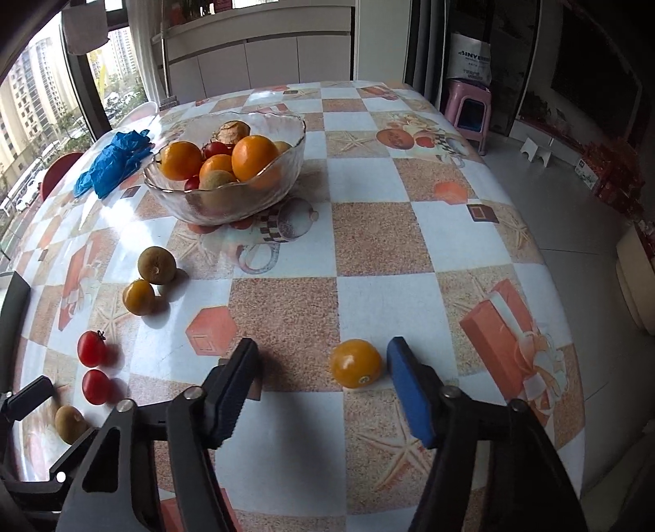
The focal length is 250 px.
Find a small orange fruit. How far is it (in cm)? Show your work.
Location: (355, 363)
Opposite edges: (331, 371), (381, 355)
Size in pixels = √((381 - 331)² + (371 - 355)²) = 52 px
Real size ≈ 2.3 cm
Distance = focal length · real size / size in pixels = 250 · 2.3 / 52 = 11.1 cm
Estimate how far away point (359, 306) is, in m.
0.137
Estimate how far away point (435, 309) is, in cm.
13.3
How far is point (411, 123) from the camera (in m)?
0.255
